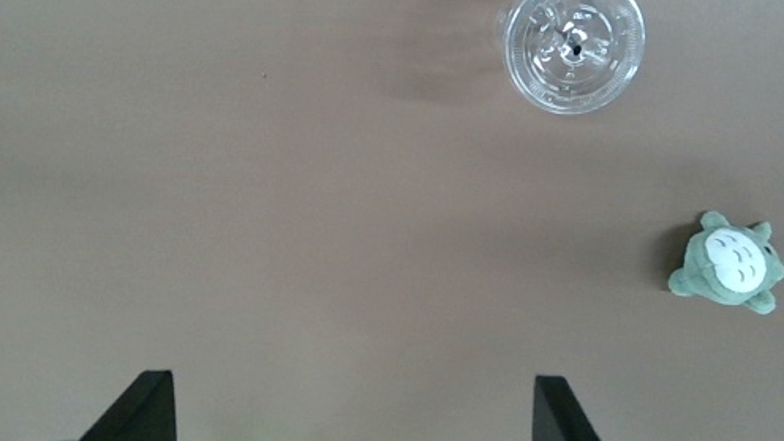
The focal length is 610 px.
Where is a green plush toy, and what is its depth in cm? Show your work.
Location: (732, 267)
Edge pixels: (721, 303), (738, 227)
Size in the image = sqrt((738 - 721)^2 + (303 - 227)^2) = 78 px
Real size ≈ 7.5 cm
Distance from the camera = focal length * real size / size in the image = 610 * 7.5 / 78 = 58.7 cm
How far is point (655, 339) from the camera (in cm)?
67.2
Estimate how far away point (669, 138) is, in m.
0.60
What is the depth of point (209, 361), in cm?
65.3
